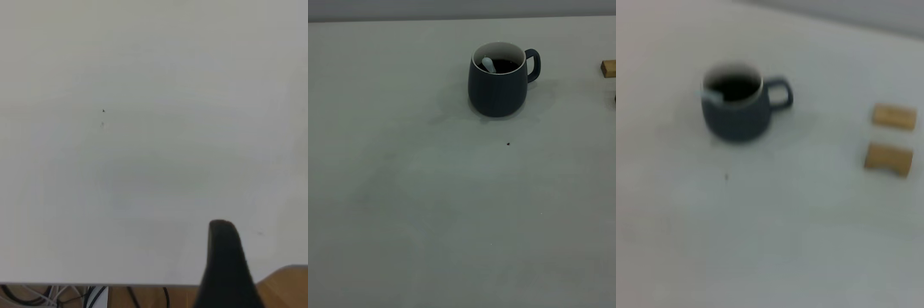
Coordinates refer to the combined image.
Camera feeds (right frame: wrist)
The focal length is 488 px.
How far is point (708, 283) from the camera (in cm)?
58.7
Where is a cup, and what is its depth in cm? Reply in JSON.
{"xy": [738, 113], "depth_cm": 62.2}
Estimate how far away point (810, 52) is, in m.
0.779
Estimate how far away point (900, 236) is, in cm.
62.4
